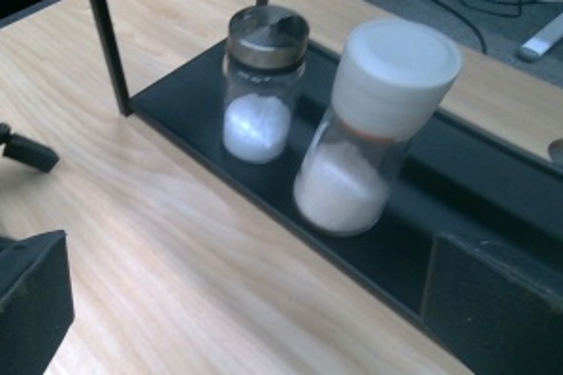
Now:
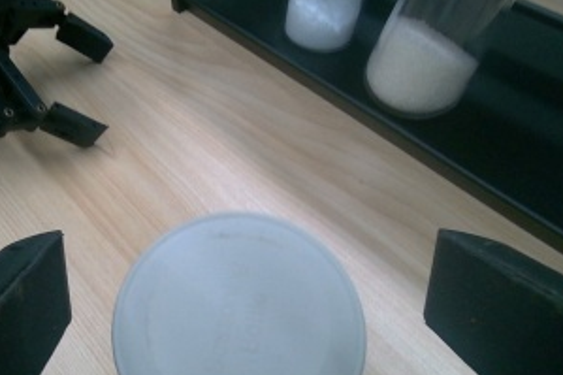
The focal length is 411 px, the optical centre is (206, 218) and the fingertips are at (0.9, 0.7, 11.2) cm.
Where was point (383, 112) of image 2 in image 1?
[310, 228]
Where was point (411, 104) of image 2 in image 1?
[333, 226]
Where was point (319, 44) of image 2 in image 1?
[253, 157]
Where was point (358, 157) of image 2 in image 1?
[289, 272]
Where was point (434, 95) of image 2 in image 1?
[352, 219]
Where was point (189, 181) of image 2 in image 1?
[128, 302]
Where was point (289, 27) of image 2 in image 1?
[225, 141]
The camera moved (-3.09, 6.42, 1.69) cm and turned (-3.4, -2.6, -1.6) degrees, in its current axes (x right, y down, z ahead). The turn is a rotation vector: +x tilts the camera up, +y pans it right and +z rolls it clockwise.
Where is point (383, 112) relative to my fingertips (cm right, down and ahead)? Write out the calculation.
Match in image 1: (310, 228)
Lens distortion: small
With the camera's turn undone = (310, 228) rotated by (3.4, 2.6, 1.6) degrees = (330, 207)
Shift in y = 207 - 112 = 95 px
Pixels from centre = 207 - 218 = -11 px
Depth = (focal length * move down - pixels from centre * move ahead) / shift = (411 * 6.42 - (-11) * 1.69) / 95 = (2638.62 - (-18.59)) / 95 = 2657.21 / 95 = 28.0 cm
Right of the camera = (x - centre x) * depth / focal length = (383 - 206) * 28.0 / 411 = 12.1 cm
Down from the camera = (y - centre y) * depth / focal length = (112 - 218) * 28.0 / 411 = -7.2 cm
Offset = (right, down, depth) - fingertips = (12.1, -7.2, 28.0) - (0.9, 0.7, 11.2) = (11.2, -7.9, 16.8) cm
Is that point where the fingertips would close? no
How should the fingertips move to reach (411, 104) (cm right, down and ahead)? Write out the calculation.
Match in image 1: (333, 226)
Lens distortion: small
With the camera's turn undone = (333, 226) rotated by (3.4, 2.6, 1.6) degrees = (354, 205)
Shift in y = 205 - 104 = 101 px
Pixels from centre = 205 - 218 = -13 px
Depth = (focal length * move down - pixels from centre * move ahead) / shift = (411 * 6.42 - (-13) * 1.69) / 101 = (2638.62 - (-21.97)) / 101 = 2660.59 / 101 = 26.3 cm
Right of the camera = (x - centre x) * depth / focal length = (411 - 206) * 26.3 / 411 = 13.1 cm
Down from the camera = (y - centre y) * depth / focal length = (104 - 218) * 26.3 / 411 = -7.3 cm
Offset = (right, down, depth) - fingertips = (13.1, -7.3, 26.3) - (0.9, 0.7, 11.2) = (12.2, -8.0, 15.1) cm
Is that point where the fingertips would close? no
